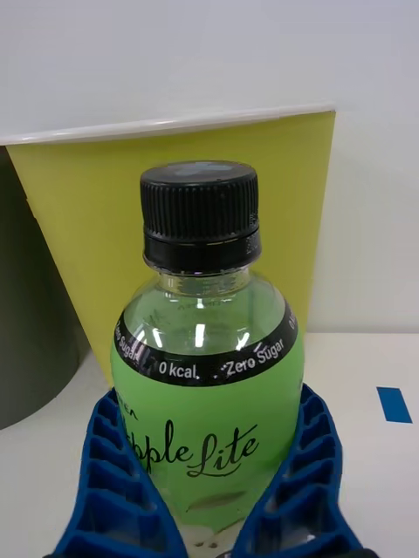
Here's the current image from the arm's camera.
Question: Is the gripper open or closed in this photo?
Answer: Partly open

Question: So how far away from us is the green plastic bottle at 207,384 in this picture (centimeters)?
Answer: I'd estimate 9.0 cm.

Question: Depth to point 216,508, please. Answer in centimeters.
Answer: I'd estimate 11.3 cm.

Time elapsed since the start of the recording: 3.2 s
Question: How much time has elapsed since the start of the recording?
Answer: 3.2 seconds

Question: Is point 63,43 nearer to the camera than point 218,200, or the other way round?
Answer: Point 218,200 is closest.

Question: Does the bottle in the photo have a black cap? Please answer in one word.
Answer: Yes

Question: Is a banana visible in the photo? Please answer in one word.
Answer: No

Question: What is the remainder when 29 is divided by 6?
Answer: The remainder when 29 is divided by 6 is 5.

